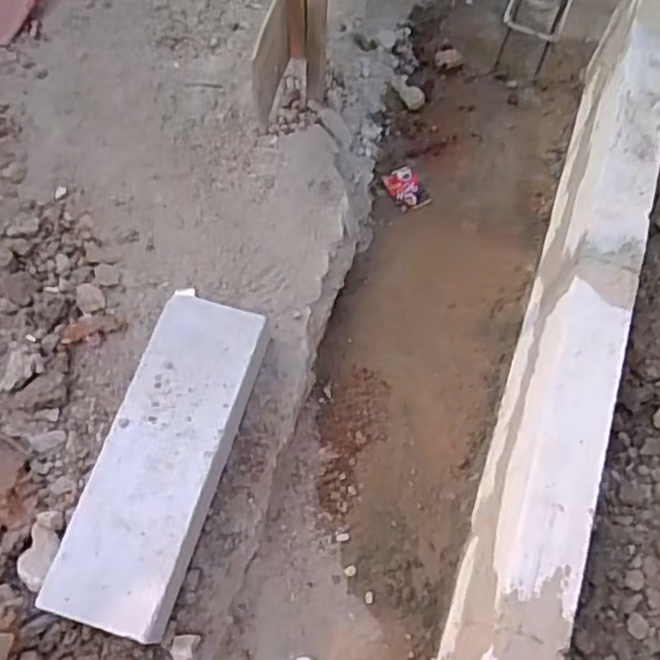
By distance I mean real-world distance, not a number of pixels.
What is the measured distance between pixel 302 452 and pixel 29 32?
1422 mm

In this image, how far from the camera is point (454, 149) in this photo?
1.765 meters

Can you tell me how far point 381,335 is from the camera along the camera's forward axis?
60.97 inches

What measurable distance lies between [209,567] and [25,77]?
4.498 feet

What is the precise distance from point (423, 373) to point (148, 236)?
2.287 feet

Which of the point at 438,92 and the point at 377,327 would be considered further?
the point at 438,92

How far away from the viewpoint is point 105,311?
4.751 ft

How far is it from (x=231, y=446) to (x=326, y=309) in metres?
0.379

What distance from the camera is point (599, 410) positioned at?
103.5 cm

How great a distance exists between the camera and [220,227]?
152.7cm

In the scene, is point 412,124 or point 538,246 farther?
point 412,124

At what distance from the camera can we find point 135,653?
1146mm

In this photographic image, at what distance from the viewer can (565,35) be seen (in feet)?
6.515

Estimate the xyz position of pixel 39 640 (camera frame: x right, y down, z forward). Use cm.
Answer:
(-49.0, 52.5, 113.4)

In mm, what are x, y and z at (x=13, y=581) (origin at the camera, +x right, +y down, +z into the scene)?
(-549, 436, 1165)

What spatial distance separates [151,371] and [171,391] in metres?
0.060

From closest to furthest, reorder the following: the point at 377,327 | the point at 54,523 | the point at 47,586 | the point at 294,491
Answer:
1. the point at 47,586
2. the point at 54,523
3. the point at 294,491
4. the point at 377,327

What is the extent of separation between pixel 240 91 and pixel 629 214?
98.4cm

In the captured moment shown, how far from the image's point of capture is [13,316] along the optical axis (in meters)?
1.439

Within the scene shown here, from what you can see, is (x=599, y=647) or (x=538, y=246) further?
(x=538, y=246)

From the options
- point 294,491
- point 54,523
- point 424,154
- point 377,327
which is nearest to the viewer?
point 54,523

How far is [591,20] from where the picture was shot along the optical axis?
1.987m

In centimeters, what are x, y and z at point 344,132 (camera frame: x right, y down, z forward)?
(3.5, -47.6, 162.3)
